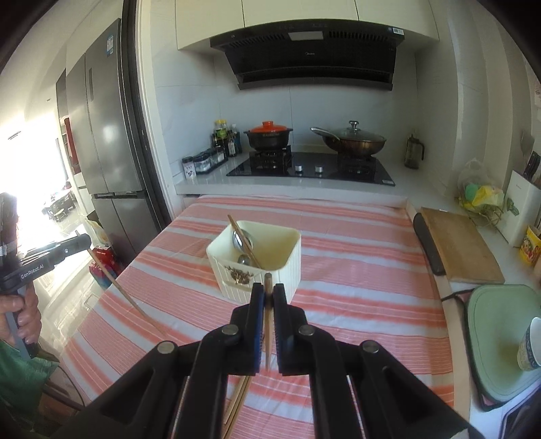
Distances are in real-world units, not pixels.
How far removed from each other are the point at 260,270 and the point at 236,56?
1120 mm

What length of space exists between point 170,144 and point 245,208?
51.6 cm

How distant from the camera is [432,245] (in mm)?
417

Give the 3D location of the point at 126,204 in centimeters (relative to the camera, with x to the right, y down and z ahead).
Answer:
(-86.9, -18.2, 106.3)

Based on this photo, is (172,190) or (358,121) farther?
(358,121)

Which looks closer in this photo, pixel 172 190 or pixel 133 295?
pixel 133 295

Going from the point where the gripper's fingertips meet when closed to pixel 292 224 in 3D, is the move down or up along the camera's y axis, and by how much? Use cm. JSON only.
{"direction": "up", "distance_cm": 6.4}

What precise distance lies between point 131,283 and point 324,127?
4.045 feet

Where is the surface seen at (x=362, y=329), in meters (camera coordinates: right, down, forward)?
(0.183, 0.184, 0.338)

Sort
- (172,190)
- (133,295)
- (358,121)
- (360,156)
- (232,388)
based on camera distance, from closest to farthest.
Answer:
(232,388), (133,295), (360,156), (172,190), (358,121)

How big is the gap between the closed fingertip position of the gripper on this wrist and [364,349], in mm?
75

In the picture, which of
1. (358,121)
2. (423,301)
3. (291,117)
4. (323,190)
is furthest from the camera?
(291,117)

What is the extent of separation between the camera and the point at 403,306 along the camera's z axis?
359 millimetres

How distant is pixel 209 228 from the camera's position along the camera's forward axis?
67.7cm

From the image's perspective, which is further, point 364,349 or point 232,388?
point 232,388

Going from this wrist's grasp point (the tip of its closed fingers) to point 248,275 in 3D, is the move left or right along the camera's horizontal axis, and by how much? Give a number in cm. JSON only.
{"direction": "left", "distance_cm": 3.3}

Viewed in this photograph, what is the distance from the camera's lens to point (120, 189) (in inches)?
39.77

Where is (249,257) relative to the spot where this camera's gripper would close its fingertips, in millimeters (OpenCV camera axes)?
(-39, 15, 310)

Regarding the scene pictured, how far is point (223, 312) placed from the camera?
0.41 m

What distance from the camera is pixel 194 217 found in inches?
29.23

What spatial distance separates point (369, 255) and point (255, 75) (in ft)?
3.58

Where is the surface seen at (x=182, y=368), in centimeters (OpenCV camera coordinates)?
(-3.2, 5.2, 6.2)

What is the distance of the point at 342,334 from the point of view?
0.34 metres

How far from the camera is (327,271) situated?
472 millimetres

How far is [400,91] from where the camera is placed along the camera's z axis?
799 mm

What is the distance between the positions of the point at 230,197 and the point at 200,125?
22.02 inches

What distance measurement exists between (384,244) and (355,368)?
1.816ft
